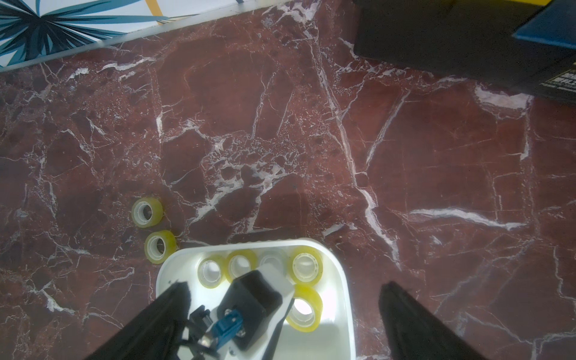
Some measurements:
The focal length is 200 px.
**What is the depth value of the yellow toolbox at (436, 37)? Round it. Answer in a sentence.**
Relative to the camera, the yellow toolbox at (436, 37) sits at a depth of 22 cm.

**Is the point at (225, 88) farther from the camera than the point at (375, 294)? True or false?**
true

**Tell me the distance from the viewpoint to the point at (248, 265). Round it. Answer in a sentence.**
The z-distance from the camera to the point at (248, 265) is 31 cm.

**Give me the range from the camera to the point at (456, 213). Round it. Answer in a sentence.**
The camera sees the point at (456, 213) at a depth of 27 cm.

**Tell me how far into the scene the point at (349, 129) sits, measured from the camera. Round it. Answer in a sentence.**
From the lens, the point at (349, 129) is about 30 cm away.

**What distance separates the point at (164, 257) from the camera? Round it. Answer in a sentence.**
The point at (164, 257) lies at roughly 32 cm from the camera.

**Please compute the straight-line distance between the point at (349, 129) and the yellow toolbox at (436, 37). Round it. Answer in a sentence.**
The distance separating the point at (349, 129) and the yellow toolbox at (436, 37) is roughly 13 cm.

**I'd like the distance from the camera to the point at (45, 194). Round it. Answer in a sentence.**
The photo places the point at (45, 194) at a depth of 40 cm.

